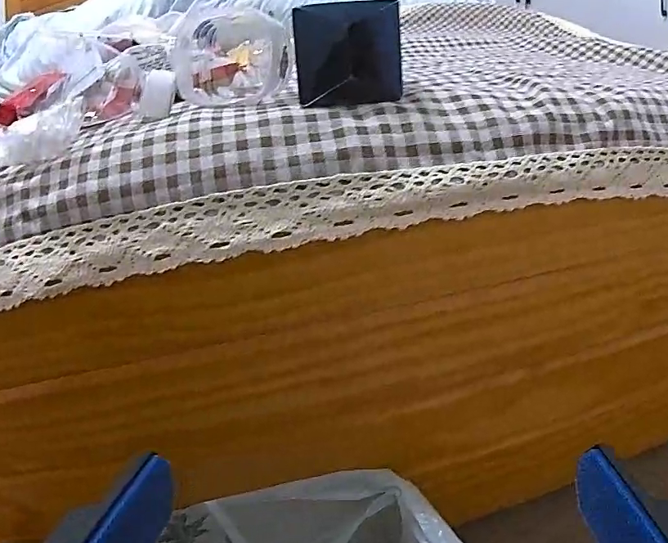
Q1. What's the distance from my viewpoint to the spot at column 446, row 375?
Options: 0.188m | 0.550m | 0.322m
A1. 0.322m

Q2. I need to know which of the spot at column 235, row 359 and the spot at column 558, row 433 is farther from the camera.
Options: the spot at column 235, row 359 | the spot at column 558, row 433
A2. the spot at column 558, row 433

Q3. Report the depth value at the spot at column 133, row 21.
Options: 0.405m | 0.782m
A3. 0.405m

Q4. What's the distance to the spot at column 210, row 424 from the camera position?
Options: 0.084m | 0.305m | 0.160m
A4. 0.305m

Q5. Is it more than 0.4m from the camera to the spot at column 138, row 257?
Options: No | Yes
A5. No

